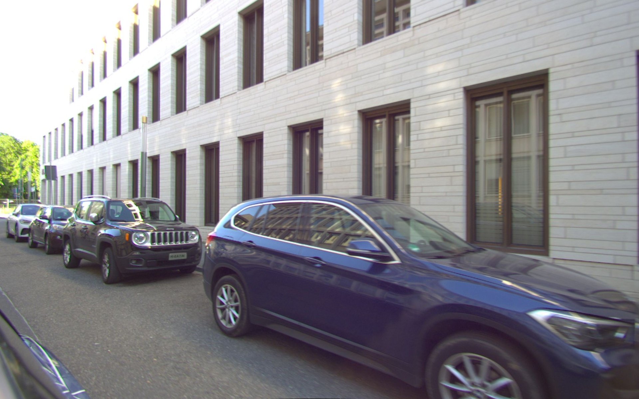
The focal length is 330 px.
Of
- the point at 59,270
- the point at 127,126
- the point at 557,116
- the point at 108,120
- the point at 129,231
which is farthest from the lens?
the point at 108,120

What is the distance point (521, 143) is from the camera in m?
6.12

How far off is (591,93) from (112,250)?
846cm

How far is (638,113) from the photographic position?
467 centimetres

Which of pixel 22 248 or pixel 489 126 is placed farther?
pixel 22 248

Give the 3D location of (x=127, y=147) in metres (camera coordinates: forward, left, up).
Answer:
(17.32, 9.73, 2.60)

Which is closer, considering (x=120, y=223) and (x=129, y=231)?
(x=129, y=231)

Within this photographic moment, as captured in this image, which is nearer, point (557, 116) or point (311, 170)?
point (557, 116)

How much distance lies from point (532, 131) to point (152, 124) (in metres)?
14.9

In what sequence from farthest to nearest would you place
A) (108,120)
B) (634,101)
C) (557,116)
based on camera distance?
(108,120) → (557,116) → (634,101)

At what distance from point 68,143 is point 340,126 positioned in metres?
26.1

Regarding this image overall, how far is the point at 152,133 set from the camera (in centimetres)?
1535

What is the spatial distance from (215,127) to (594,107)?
411 inches

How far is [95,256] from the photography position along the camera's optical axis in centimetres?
664

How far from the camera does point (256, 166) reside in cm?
1069

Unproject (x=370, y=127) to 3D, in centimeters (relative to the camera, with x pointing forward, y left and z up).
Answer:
(803, -134, 166)

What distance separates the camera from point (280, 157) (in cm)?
954

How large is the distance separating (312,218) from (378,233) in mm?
1421

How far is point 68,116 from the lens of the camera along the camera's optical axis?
25.5m

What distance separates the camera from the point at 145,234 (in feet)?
20.5

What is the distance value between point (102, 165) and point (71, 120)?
8.63m

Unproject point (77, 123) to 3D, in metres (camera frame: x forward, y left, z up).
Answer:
(23.90, 17.10, 5.23)

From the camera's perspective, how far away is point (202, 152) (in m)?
12.6
